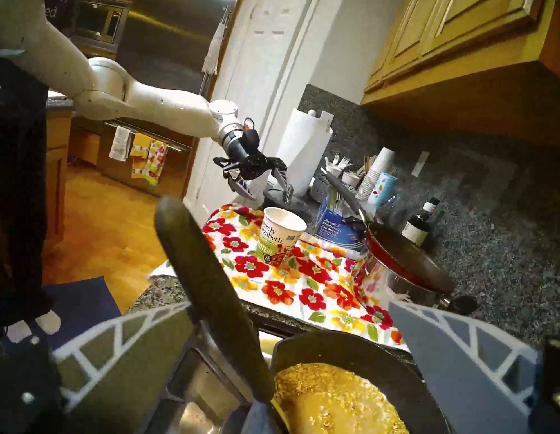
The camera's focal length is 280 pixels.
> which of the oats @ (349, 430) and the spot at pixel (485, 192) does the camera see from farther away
The more distant is the spot at pixel (485, 192).
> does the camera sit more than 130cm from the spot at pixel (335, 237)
no
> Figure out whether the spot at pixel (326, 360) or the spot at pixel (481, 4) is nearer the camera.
I'd say the spot at pixel (326, 360).
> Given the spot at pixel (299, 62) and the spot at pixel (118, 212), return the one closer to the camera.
I'd say the spot at pixel (299, 62).
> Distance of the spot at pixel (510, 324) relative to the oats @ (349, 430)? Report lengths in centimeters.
~45cm
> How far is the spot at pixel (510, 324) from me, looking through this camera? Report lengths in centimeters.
I'd say 43cm.
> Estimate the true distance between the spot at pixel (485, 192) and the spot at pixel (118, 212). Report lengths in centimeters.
That's roughly 238cm.
